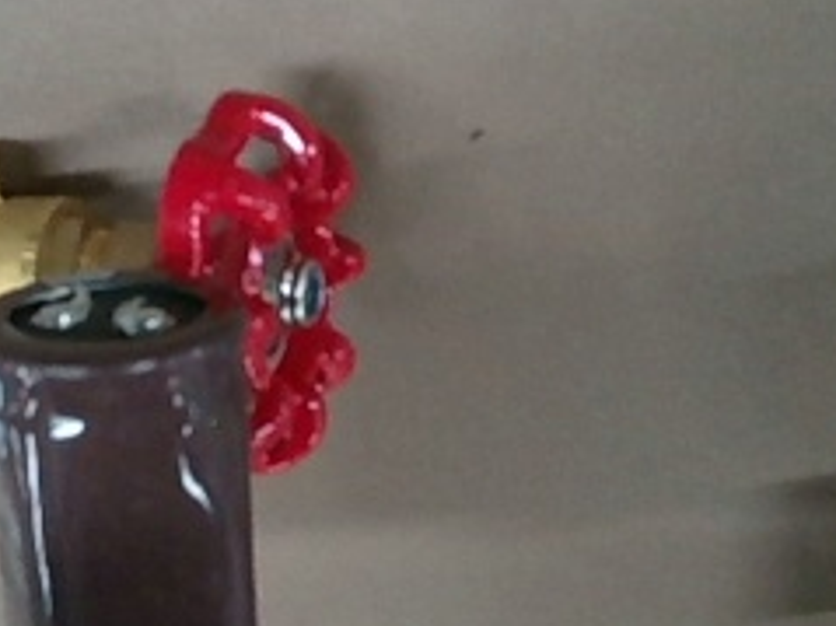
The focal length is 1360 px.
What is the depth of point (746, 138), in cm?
19.4
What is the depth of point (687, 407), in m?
0.210
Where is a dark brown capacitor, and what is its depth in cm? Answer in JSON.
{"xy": [113, 568], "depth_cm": 14.2}
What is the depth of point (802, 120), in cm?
19.2
